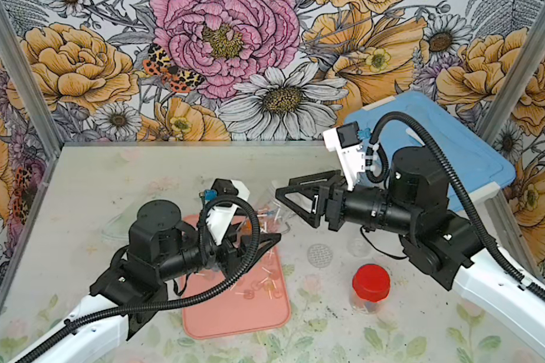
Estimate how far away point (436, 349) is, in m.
0.88
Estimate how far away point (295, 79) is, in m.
1.13
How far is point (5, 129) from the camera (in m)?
1.04
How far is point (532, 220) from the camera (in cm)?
106.0
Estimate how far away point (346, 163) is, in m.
0.63
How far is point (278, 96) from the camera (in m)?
1.17
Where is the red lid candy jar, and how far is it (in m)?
(371, 283), 0.874 m
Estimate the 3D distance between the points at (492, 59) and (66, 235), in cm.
110.2
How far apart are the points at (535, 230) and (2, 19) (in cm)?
129.8
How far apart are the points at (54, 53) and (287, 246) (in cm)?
71.4
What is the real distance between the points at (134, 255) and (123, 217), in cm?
51.8
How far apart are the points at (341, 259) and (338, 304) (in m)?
0.11
